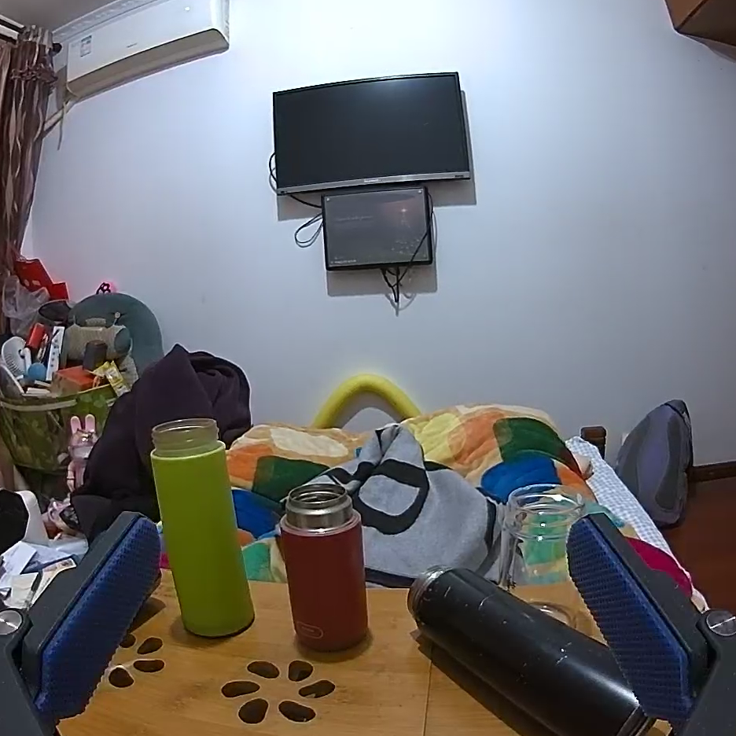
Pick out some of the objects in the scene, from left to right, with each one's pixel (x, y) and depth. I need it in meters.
dark purple jacket: [182, 384]; 1.106 m
green bottle: [192, 483]; 0.348 m
red thermos: [320, 537]; 0.329 m
black wall-mounted monitor: [389, 227]; 1.744 m
black wall-mounted monitor: [405, 128]; 1.666 m
colorful blanket: [498, 450]; 0.970 m
clear glass mug: [538, 520]; 0.330 m
gray backpack: [654, 461]; 1.559 m

